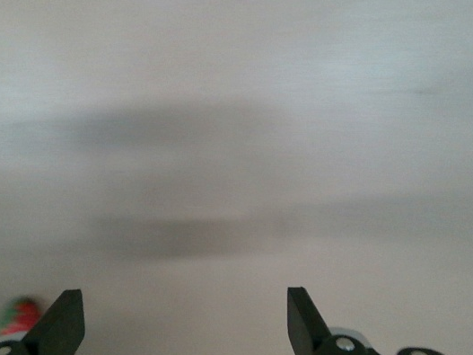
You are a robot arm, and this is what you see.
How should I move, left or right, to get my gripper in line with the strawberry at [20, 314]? left
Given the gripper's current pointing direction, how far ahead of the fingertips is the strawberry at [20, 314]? 11.3 centimetres
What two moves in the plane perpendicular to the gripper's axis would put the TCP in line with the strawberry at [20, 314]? 14.3 centimetres to the left and 7.5 centimetres down
